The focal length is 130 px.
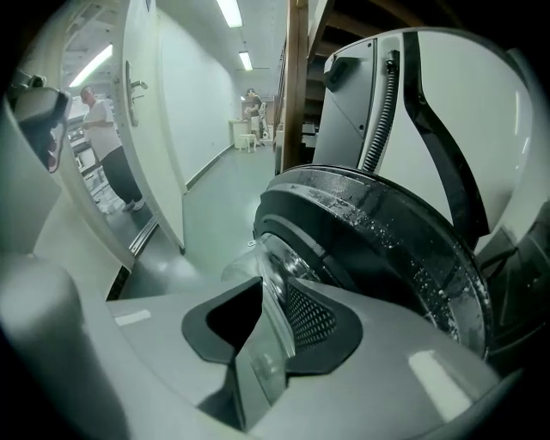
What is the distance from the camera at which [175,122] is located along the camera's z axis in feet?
3.64

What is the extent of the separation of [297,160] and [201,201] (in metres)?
1.08

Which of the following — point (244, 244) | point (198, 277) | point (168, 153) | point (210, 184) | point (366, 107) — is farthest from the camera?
point (210, 184)

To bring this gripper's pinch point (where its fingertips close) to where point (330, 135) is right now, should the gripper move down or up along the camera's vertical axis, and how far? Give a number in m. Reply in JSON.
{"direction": "up", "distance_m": 0.331}

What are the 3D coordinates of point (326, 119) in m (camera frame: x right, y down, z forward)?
(0.189, -0.348, 0.399)

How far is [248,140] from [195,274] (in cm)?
309.5

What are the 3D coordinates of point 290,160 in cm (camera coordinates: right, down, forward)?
(13.2, -50.0, 114.8)

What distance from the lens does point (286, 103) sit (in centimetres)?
84.9

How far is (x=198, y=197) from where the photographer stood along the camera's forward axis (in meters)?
1.35

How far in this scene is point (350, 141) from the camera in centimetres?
31.4

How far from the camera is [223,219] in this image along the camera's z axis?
3.555 feet

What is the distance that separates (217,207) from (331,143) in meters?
1.13

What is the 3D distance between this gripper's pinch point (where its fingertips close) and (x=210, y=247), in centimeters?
89.1

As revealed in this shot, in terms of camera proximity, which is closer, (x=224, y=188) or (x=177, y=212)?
(x=177, y=212)

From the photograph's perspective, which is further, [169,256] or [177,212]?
[177,212]

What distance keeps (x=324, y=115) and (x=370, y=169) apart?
31.6 cm

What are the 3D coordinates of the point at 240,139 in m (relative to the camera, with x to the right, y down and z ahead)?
(-0.902, -1.879, 2.948)

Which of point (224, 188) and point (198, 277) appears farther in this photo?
point (224, 188)

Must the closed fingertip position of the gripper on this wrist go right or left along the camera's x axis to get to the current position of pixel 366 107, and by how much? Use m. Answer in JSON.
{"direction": "right", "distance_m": 0.235}

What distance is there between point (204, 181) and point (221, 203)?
67.1 cm

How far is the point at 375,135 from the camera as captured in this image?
0.761ft

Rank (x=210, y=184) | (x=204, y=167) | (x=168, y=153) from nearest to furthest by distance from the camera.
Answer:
(x=168, y=153) → (x=210, y=184) → (x=204, y=167)

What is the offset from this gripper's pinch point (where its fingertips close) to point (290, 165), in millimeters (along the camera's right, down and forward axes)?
(149, -514, 1072)

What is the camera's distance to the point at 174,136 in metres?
1.15

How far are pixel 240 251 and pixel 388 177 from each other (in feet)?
2.81

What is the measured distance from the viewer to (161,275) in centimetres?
63.8

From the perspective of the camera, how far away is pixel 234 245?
0.88 metres
